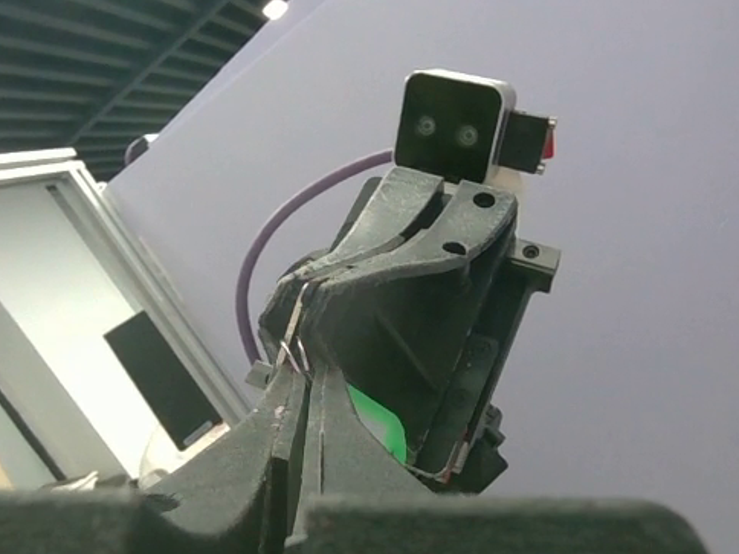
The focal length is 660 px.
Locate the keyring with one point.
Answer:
(292,344)

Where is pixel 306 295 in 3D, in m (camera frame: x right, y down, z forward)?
(-0.014, 0.004, 0.143)

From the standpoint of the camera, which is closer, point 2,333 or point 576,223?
point 576,223

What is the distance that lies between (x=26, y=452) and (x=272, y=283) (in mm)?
2817

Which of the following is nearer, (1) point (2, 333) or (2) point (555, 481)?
(2) point (555, 481)

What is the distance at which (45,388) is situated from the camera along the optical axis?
3081 mm

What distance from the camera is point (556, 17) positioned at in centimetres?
66.0

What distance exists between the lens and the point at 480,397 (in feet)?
0.710

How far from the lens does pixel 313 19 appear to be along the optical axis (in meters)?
0.710

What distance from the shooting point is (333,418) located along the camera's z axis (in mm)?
107

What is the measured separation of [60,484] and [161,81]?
2.289 metres

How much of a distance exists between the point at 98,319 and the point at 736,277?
3.409 metres

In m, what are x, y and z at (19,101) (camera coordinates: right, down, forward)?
(-1.696, -0.848, 3.128)

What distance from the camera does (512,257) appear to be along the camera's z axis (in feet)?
0.775

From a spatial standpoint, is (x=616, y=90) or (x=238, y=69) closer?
(x=616, y=90)

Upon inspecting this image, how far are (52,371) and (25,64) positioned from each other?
4.673 feet

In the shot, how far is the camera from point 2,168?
672mm

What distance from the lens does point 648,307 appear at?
0.698 meters
